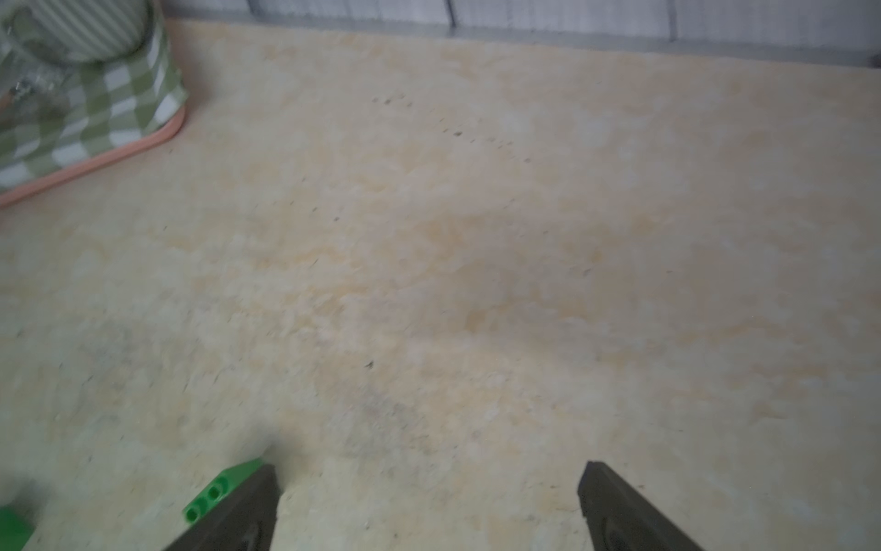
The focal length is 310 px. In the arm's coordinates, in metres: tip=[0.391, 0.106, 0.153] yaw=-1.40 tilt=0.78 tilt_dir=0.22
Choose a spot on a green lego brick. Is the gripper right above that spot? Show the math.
Green lego brick: at (221, 485)
Going straight down, the gripper lands at: (447, 428)
Offset right in the picture ≈ -0.140 m
Offset up in the picture ≈ -0.030 m
Picture right, in the arm's axes = (cos(yaw), sin(yaw)) = (cos(-1.40), sin(-1.40)) = (0.170, -0.985)
Picture up, in the arm's axes = (-sin(yaw), cos(yaw)) = (0.985, 0.170)
Move = offset right * picture right + offset up * picture up = -0.140 * (0.170, -0.985) + (-0.030) * (0.985, 0.170) = (-0.053, 0.133) m
Goal = tip + move = (0.391, 0.106) + (-0.053, 0.133) = (0.338, 0.239) m
Length of the move = sqrt((-0.053)^2 + 0.133^2) = 0.143 m
Lined up (within 0.02 m)? 0.143 >= 0.02, so no
